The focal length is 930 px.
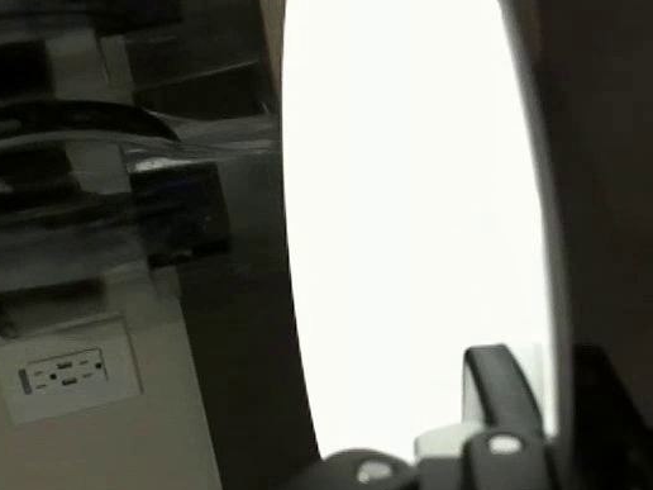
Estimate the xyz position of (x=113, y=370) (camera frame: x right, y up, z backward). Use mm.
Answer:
(-203, -121, -890)

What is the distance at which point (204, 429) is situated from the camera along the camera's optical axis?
91.3cm

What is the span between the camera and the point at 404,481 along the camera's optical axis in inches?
4.65

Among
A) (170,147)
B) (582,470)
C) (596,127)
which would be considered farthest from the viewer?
(170,147)

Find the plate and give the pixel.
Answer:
(413, 158)

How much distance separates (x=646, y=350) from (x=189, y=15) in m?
0.539

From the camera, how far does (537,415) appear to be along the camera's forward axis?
0.142 m

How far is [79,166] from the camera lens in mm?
693

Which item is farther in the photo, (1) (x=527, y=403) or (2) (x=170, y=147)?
(2) (x=170, y=147)

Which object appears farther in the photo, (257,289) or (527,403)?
(257,289)

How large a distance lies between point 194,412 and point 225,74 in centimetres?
33.3

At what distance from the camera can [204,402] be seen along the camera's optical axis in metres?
0.901

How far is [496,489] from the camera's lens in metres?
0.115

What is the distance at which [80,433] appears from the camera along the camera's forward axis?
2.929 feet

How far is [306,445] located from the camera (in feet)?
2.974

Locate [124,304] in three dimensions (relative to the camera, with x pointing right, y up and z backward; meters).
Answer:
(-0.167, -0.051, -0.780)

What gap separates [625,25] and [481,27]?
0.439 ft
